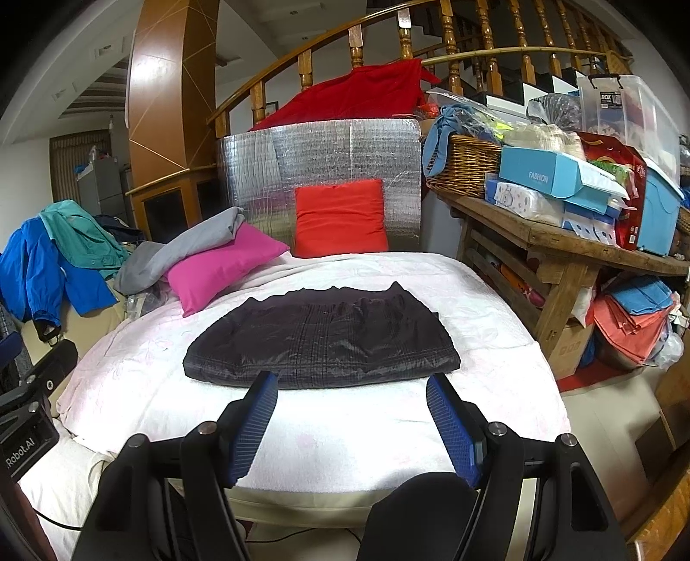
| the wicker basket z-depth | 72 cm |
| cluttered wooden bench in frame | Yes |
